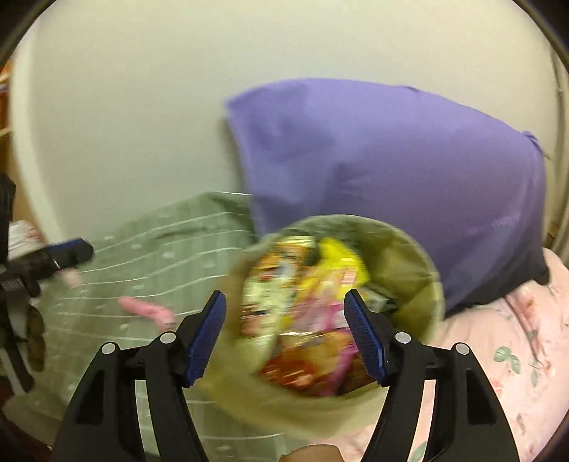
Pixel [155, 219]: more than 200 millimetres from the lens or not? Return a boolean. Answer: True
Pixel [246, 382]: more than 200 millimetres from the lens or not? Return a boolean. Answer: False
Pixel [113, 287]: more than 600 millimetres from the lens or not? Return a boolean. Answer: False
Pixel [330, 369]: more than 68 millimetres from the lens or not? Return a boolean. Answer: True
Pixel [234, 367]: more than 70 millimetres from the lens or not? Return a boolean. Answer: True
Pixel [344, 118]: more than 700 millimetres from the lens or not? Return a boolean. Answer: False
